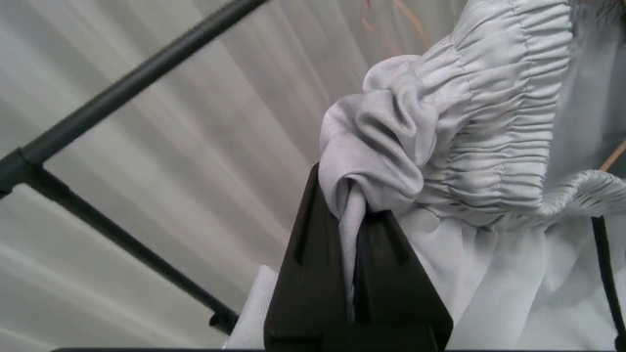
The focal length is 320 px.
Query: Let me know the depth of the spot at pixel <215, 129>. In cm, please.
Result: 102.6 cm
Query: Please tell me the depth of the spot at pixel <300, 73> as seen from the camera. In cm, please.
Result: 107.6 cm
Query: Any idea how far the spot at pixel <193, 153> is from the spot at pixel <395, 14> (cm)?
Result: 86.6 cm
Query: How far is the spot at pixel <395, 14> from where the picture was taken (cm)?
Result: 114.2 cm
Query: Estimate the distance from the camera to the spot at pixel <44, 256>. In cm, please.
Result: 93.5 cm
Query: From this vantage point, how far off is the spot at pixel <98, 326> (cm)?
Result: 109.4 cm
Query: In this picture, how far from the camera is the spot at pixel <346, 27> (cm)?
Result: 107.3 cm
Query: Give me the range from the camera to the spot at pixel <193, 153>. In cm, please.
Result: 102.5 cm
